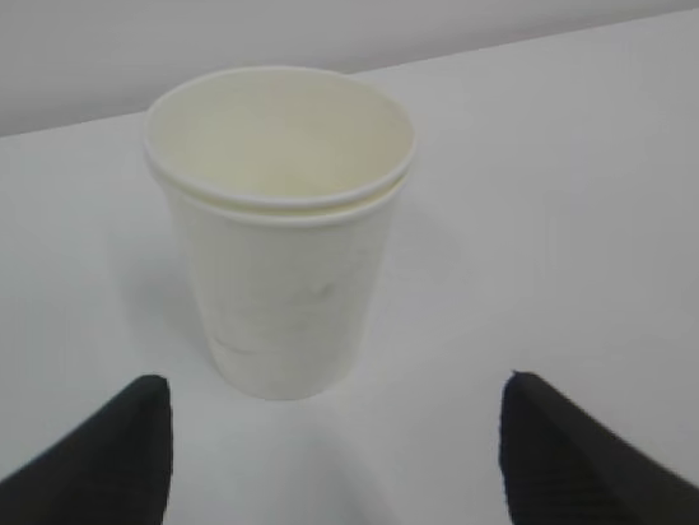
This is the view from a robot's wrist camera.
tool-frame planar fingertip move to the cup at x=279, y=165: 1.8 cm left; 2.7 cm up
